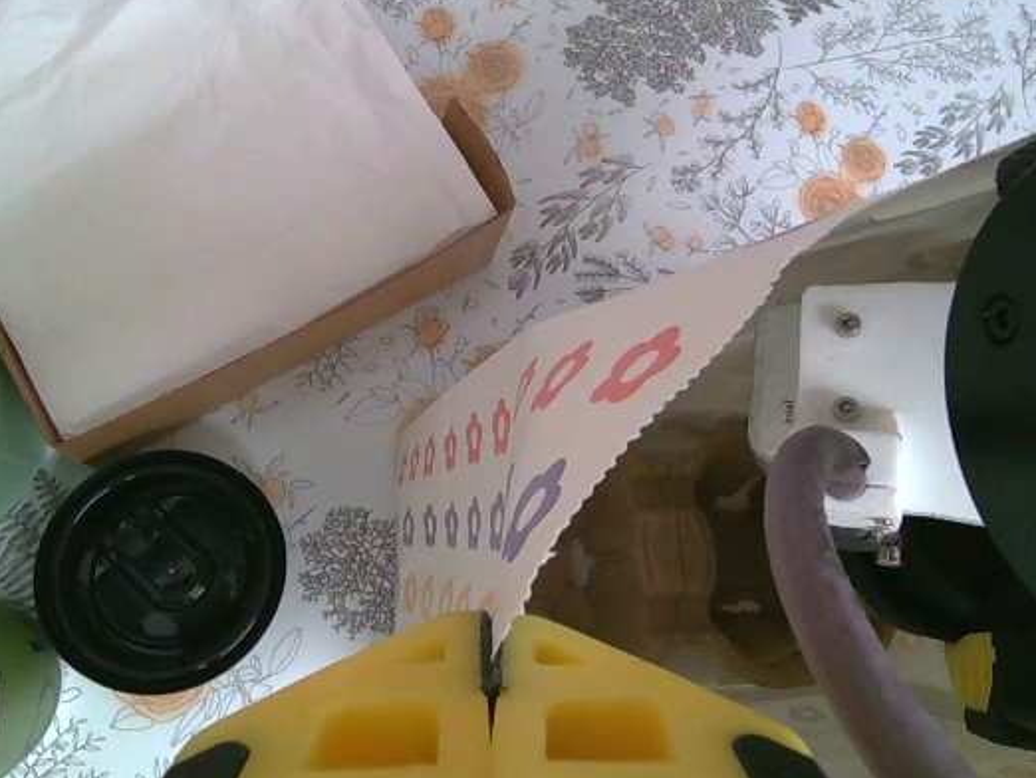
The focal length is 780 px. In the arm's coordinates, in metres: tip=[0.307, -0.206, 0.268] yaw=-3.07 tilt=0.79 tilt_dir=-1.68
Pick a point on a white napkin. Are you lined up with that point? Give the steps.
White napkin: at (171, 131)
Where the gripper would land if it went straight down: (386, 635)
Gap right in the image ≈ -0.099 m
Gap up in the image ≈ 0.207 m
Image right, in the arm's axes = (cos(yaw), sin(yaw)) = (cos(-3.07), sin(-3.07)) = (-0.997, -0.072)
Image up, in the arm's axes = (-sin(yaw), cos(yaw)) = (0.072, -0.997)
Move = gap right * image right + gap up * image up = -0.099 * (-0.997, -0.072) + 0.207 * (0.072, -0.997) = (0.114, -0.199) m
New position = tip + move = (0.307, -0.206) + (0.114, -0.199) = (0.421, -0.405) m
Distance to move = sqrt(0.114^2 + (-0.199)^2) = 0.229 m
Lined up (within 0.02 m)? 0.229 >= 0.02, so no
